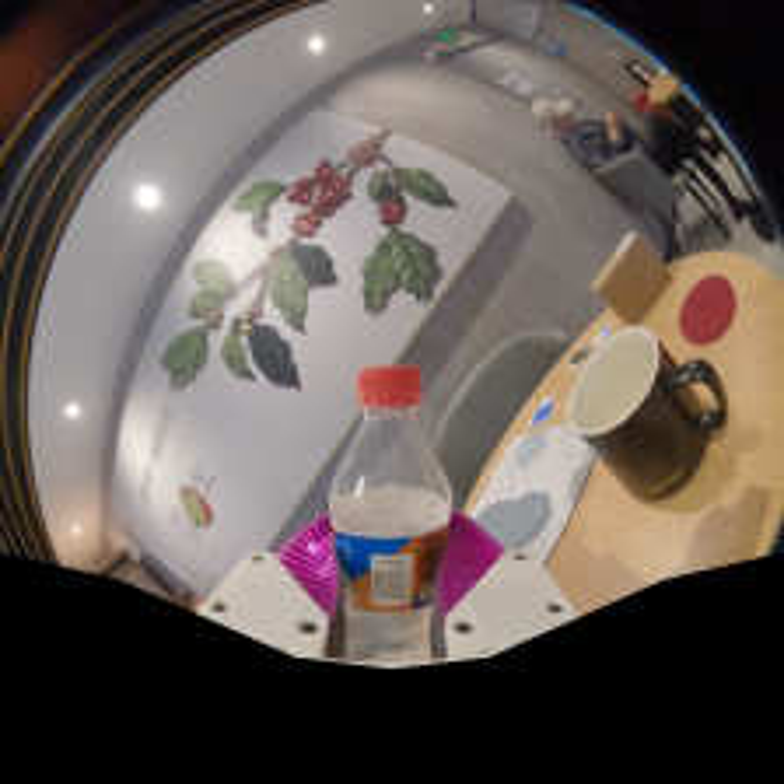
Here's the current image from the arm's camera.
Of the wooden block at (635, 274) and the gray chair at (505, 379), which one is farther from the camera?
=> gray chair
